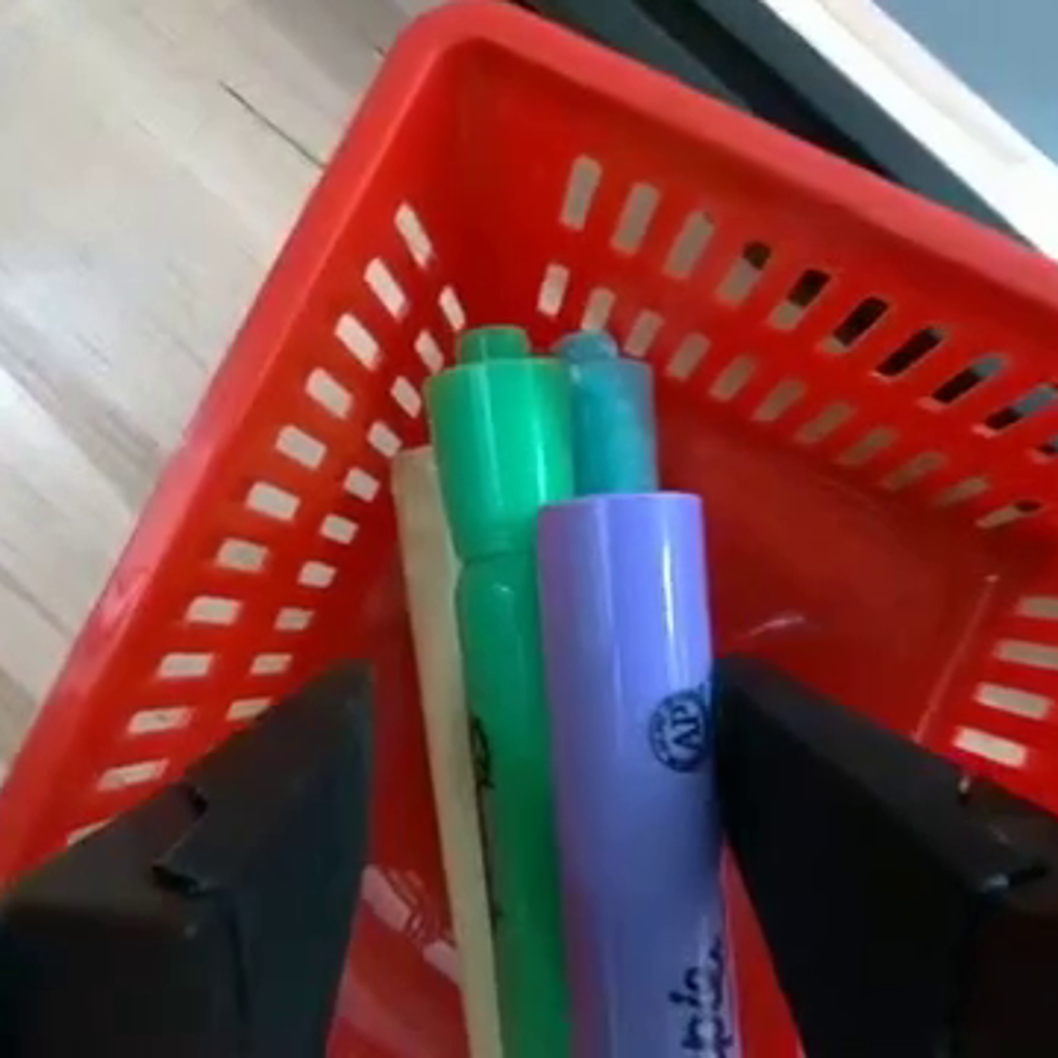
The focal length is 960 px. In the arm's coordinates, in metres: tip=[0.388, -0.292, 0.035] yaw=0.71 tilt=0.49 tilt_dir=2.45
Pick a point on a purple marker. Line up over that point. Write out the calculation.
Purple marker: pixel (624, 539)
Where the gripper would land: (549, 691)
Error right in the image ≈ 0.008 m
Error up in the image ≈ 0.015 m
Image right, in the arm's axes = (cos(yaw), sin(yaw)) = (cos(0.71), sin(0.71)) = (0.758, 0.652)
Image up, in the arm's axes = (-sin(yaw), cos(yaw)) = (-0.652, 0.758)
Move = error right * image right + error up * image up = 0.008 * (0.758, 0.652) + 0.015 * (-0.652, 0.758) = (-0.004, 0.017) m
Target = tip + move = (0.388, -0.292) + (-0.004, 0.017) = (0.384, -0.275) m
Length of the move = sqrt((-0.004)^2 + 0.017^2) = 0.017 m
Already lined up (within 0.02 m)? 0.017 < 0.02, so yes
